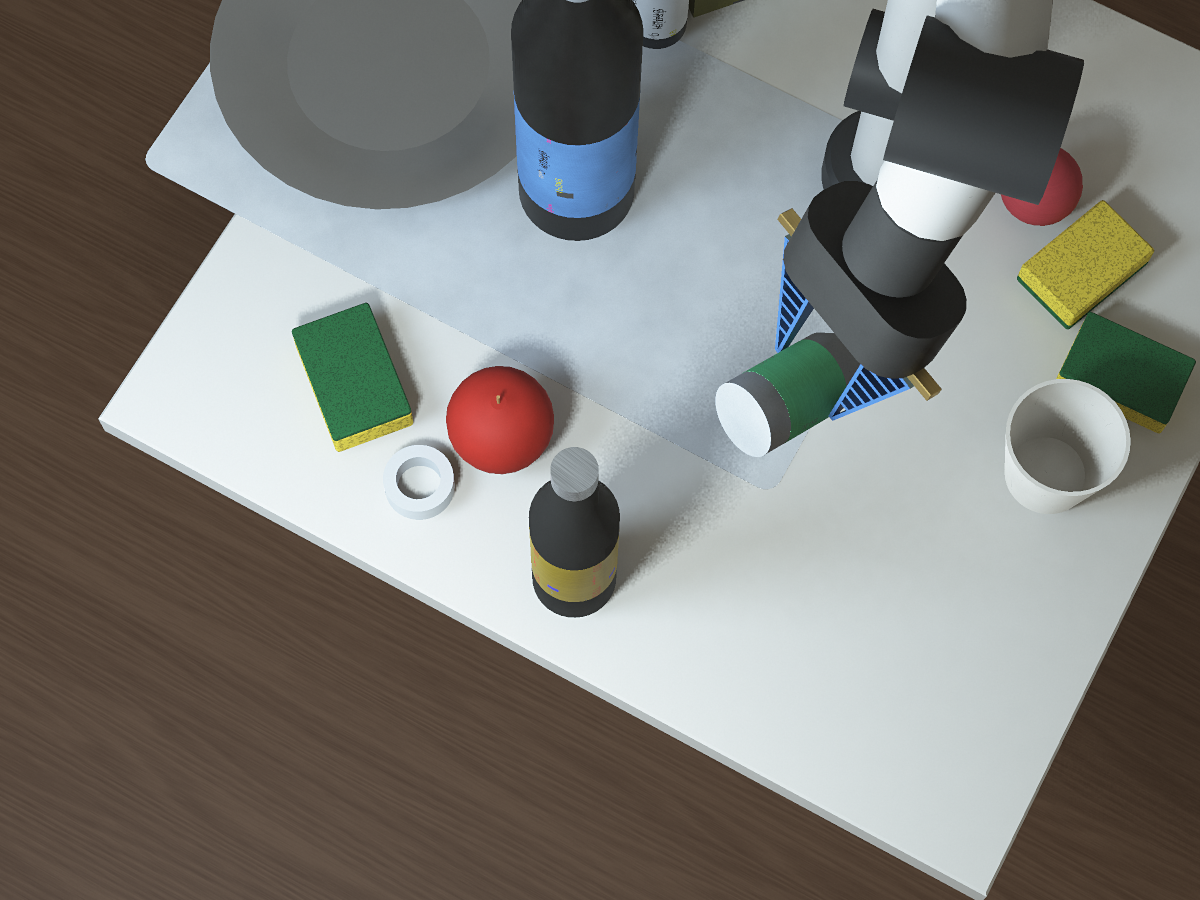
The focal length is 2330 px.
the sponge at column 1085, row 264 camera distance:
172 centimeters
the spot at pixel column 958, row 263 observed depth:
174 centimeters
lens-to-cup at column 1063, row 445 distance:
169 centimeters
